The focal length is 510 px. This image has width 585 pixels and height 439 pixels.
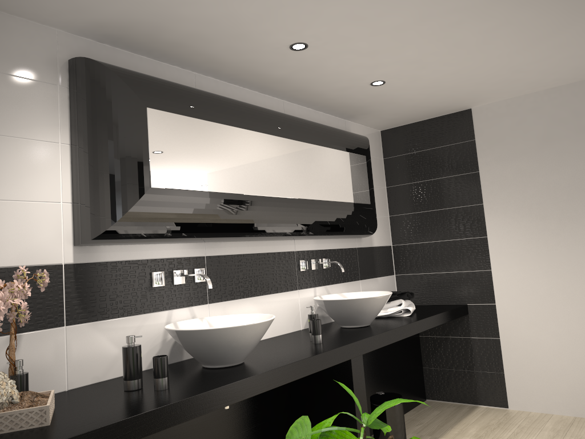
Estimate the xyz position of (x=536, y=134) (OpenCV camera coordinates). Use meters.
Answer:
(1.96, -0.55, 4.07)

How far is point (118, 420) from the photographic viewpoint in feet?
5.63

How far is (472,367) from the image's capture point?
4309 millimetres

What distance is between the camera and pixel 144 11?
234 centimetres

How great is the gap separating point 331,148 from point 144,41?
158 cm

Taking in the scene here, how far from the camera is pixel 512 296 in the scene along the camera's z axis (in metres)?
4.13

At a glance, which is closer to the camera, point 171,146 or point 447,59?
point 171,146

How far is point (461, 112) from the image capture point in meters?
4.45

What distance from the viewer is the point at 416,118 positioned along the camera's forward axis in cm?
459

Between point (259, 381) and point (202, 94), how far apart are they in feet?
5.14

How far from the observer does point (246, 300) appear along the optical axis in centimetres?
319

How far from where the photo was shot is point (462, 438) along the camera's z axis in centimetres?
358

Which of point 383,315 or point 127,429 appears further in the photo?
point 383,315

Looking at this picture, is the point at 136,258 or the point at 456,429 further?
the point at 456,429

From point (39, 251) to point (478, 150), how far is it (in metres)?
3.51

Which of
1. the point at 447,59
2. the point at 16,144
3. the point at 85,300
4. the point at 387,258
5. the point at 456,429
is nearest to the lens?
the point at 16,144

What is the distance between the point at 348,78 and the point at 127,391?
235 centimetres

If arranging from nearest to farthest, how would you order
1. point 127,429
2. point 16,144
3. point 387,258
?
point 127,429
point 16,144
point 387,258

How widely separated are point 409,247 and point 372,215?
2.65 feet

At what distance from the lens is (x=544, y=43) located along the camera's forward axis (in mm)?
3104

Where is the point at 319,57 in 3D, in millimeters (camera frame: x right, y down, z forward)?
(159, -870, 3032)

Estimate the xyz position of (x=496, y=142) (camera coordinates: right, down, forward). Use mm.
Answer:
(1715, -512, 4265)

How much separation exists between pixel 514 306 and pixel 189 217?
288cm
